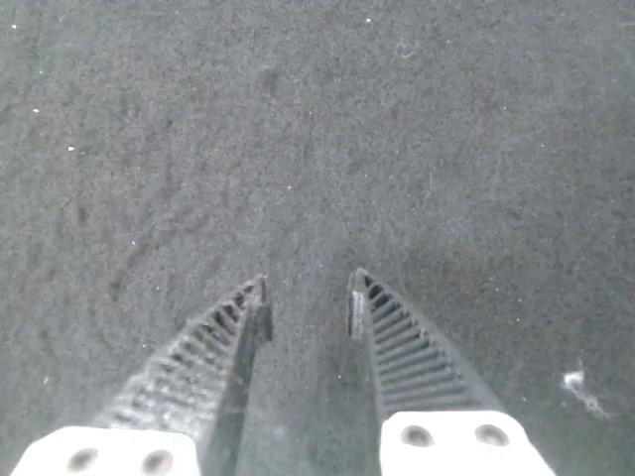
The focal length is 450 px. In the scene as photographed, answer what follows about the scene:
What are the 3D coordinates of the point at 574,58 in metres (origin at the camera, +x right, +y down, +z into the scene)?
(0.092, -0.061, 0.159)

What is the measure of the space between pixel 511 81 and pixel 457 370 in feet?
0.369

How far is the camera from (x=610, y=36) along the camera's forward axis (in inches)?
6.26

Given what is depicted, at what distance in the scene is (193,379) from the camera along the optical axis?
0.302 feet

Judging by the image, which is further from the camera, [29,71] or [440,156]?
[29,71]

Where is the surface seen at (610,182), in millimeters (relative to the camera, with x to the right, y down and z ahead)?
(98, -16, 149)

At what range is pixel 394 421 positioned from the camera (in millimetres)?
79

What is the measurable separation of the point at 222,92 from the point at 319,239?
0.224 ft

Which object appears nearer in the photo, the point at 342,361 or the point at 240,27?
the point at 342,361

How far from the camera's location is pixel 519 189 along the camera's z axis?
152 millimetres

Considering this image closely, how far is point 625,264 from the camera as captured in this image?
0.470 ft

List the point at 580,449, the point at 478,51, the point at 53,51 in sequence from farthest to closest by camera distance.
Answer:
1. the point at 53,51
2. the point at 478,51
3. the point at 580,449

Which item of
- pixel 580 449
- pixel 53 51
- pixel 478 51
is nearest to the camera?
pixel 580 449

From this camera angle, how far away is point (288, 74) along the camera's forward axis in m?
0.170

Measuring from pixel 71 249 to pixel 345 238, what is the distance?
100 mm

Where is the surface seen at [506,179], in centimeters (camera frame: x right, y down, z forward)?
(6.6, -1.8, 15.3)

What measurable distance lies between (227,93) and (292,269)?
7.2 centimetres

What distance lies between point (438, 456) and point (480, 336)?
0.256 ft

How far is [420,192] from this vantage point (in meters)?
0.155

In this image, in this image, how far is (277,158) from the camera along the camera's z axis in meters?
0.164

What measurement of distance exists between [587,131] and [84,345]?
18.7 cm

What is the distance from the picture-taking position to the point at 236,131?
168 millimetres

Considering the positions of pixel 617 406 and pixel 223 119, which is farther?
pixel 223 119
